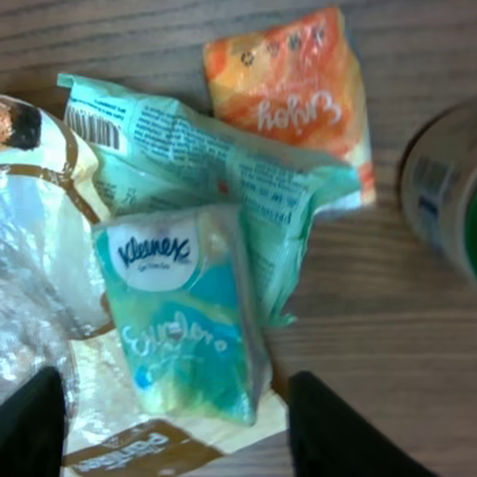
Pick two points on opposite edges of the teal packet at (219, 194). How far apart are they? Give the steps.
True span ≈ 10.5 cm
Edge pixels: (67, 107), (306, 245)
Span in the image = √((306 − 67)² + (245 − 107)²) = 276 px
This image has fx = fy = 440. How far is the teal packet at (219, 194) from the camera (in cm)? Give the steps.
Distance = focal length × true span / span in the image = 440 × 10.5 / 276 = 16.7 cm
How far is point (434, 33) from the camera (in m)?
0.175
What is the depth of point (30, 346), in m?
0.199
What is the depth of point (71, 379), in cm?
20.0
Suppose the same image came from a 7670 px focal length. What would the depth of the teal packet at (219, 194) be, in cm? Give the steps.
Distance = focal length × true span / span in the image = 7670 × 10.5 / 276 = 291.8 cm
